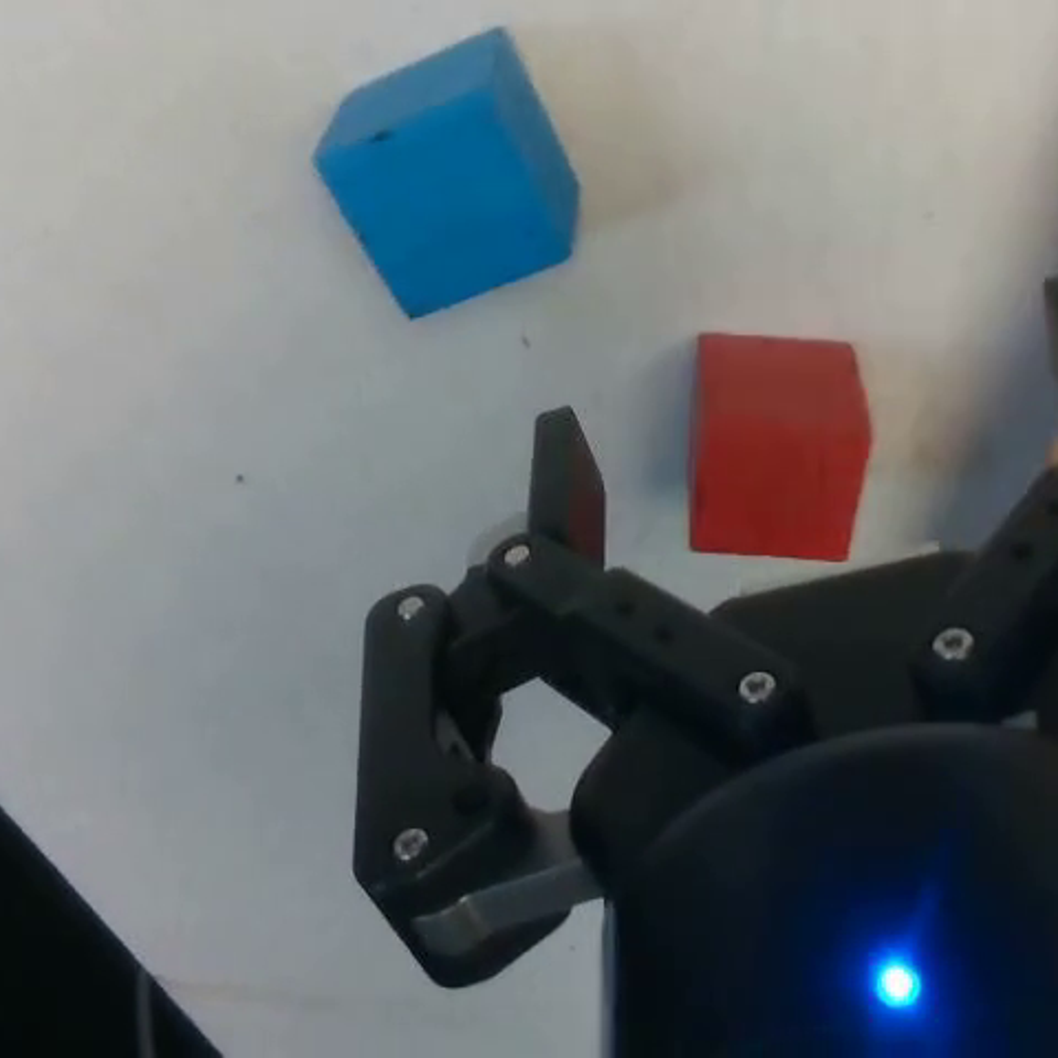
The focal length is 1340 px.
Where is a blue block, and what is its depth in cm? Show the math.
Pixel: (448, 170)
Endpoints: (400, 68), (496, 286)
Span in the image = √((496 − 400)² + (286 − 68)²) = 238 px
True span ≈ 6.5 cm
Distance from the camera = focal length × true span / span in the image = 1340 × 6.5 / 238 = 36.6 cm
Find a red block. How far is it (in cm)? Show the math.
Pixel: (781, 441)
Endpoints: (773, 557), (787, 337)
Span in the image = √((787 − 773)² + (557 − 337)²) = 220 px
True span ≈ 6.8 cm
Distance from the camera = focal length × true span / span in the image = 1340 × 6.8 / 220 = 41.4 cm
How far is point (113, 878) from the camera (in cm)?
59.3
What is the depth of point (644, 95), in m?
0.371
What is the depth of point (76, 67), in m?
0.371
